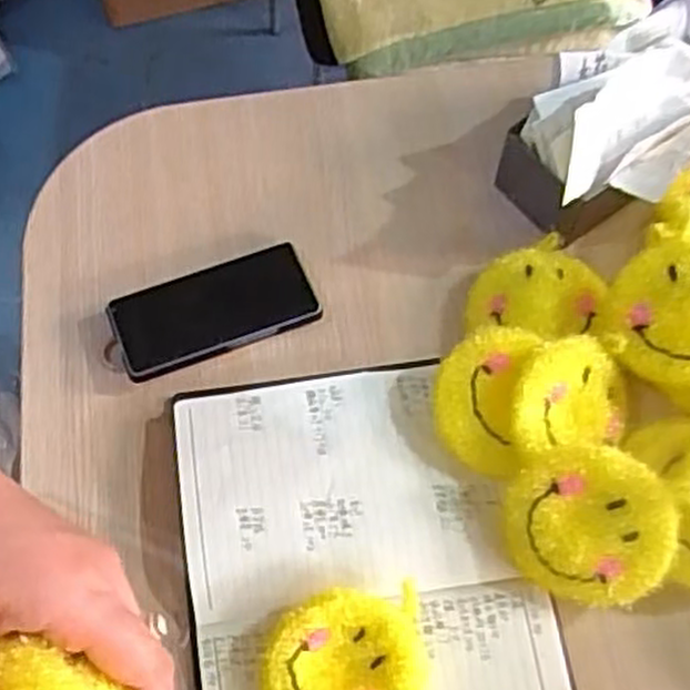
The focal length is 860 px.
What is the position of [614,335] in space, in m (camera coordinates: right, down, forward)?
(0.196, -0.006, 0.641)

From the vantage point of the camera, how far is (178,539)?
625 millimetres

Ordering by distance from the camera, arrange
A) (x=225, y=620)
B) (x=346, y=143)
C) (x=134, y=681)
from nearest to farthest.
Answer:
1. (x=134, y=681)
2. (x=225, y=620)
3. (x=346, y=143)

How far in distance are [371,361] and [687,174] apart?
298 mm

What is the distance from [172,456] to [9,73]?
1.295 metres

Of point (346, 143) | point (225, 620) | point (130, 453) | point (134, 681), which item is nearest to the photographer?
point (134, 681)

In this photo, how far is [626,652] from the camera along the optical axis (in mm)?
602

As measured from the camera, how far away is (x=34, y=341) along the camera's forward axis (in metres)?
0.694

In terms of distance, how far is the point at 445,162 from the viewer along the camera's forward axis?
30.95 inches

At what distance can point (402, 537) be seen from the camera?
61.4 cm

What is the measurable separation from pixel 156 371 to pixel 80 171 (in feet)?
0.730

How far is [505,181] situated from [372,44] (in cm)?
49.1

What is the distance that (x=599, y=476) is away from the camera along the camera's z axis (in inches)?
23.10

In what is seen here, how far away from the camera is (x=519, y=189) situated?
76.6cm

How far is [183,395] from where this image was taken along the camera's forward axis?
66.9 cm

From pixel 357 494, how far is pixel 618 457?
7.13 inches

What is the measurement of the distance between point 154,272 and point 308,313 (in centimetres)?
13.8

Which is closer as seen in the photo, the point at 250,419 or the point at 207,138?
the point at 250,419

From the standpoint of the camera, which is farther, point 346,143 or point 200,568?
point 346,143

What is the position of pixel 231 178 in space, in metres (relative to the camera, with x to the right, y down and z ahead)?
(-0.104, -0.151, 0.782)

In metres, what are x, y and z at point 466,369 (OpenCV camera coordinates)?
(0.088, 0.019, 0.635)

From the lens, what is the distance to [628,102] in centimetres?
69.4

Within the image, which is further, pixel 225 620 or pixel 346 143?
pixel 346 143
